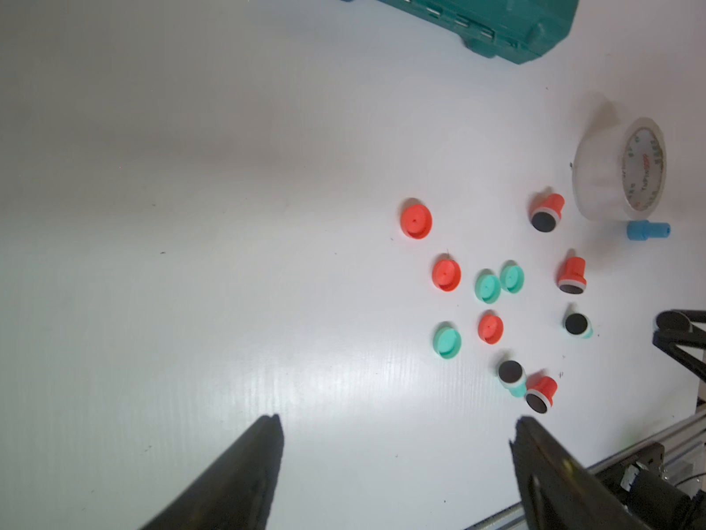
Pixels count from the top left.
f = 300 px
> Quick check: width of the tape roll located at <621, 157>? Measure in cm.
10.3 centimetres
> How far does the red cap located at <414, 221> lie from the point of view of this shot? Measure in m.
It's roughly 0.243 metres from the lens.
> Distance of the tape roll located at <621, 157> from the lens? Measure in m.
Its depth is about 0.289 metres.
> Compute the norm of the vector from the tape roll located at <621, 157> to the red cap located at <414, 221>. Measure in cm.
Looks like 21.9 centimetres.
